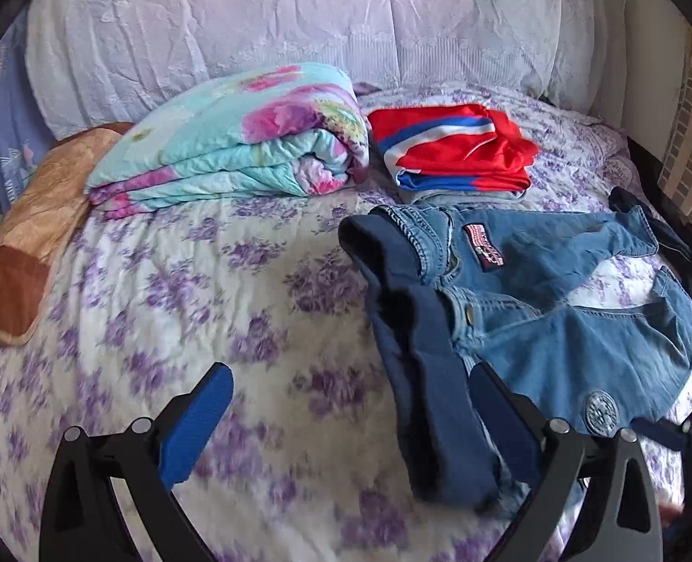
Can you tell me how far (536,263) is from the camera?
269mm

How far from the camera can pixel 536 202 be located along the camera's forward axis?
0.397 metres

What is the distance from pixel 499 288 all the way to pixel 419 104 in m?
0.499

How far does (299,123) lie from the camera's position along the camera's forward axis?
300 mm

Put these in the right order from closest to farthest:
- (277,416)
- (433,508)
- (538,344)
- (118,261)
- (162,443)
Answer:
(162,443), (433,508), (277,416), (538,344), (118,261)

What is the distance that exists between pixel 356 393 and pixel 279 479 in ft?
0.265

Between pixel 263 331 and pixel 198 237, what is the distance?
152 millimetres

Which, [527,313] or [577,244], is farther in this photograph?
[577,244]

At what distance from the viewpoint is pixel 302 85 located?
39.1cm

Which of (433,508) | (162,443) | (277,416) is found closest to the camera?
(162,443)

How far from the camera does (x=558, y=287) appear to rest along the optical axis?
24.3 centimetres

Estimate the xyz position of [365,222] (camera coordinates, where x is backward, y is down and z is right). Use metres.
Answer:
(-0.218, -0.046, 0.015)

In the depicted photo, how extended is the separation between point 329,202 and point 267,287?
0.463 ft

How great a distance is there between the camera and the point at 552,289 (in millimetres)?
243

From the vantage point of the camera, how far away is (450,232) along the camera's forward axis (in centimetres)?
27.8

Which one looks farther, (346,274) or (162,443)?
(346,274)

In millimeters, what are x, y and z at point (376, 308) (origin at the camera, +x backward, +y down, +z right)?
(-186, 18, 20)

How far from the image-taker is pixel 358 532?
4.86 inches

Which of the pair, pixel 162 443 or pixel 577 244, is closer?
pixel 162 443

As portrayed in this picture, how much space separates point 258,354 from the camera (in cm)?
21.1

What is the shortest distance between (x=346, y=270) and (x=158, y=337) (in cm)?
18.4

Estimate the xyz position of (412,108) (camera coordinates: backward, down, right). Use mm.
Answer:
(-381, -270, 102)

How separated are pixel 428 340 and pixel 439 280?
0.081 meters
